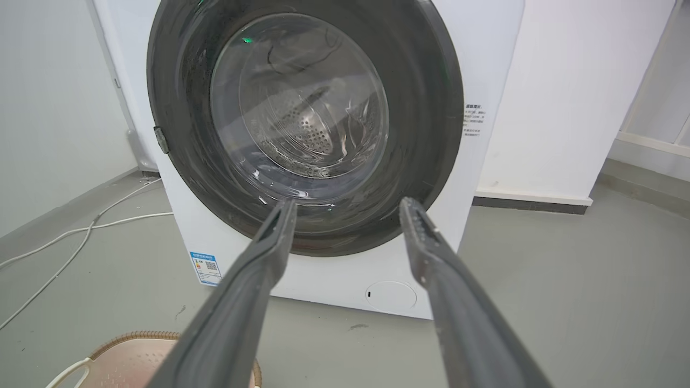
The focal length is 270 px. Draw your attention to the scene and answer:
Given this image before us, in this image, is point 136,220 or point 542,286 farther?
point 136,220

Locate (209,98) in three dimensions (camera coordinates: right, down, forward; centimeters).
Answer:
(-22.2, -15.6, 43.9)

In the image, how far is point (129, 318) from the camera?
65.4cm

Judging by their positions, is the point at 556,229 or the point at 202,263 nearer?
the point at 202,263

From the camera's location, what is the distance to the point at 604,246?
0.875m

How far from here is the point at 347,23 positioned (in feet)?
1.103

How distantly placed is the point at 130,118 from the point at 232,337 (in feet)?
4.925

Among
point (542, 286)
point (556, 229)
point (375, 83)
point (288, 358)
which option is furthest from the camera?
point (556, 229)

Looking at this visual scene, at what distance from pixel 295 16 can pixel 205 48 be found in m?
0.150

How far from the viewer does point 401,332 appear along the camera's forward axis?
2.066 ft

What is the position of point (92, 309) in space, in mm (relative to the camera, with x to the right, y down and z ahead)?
(-664, 313, 674)

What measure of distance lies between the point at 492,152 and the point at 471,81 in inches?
28.28

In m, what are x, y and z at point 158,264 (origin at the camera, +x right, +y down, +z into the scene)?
(-0.580, 0.231, 0.825)

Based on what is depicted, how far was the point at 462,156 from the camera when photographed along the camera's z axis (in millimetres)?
416

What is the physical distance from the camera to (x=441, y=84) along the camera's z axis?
328mm

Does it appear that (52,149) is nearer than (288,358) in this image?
No

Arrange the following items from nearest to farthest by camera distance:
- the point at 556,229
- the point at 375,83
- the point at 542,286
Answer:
the point at 375,83 → the point at 542,286 → the point at 556,229

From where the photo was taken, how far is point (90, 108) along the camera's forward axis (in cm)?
102.1

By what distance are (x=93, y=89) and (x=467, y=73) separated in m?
1.366

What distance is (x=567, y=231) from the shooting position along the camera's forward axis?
95.4cm

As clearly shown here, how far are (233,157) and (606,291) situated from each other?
104.3 centimetres

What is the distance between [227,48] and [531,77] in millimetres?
913

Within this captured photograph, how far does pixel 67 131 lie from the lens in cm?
95.3
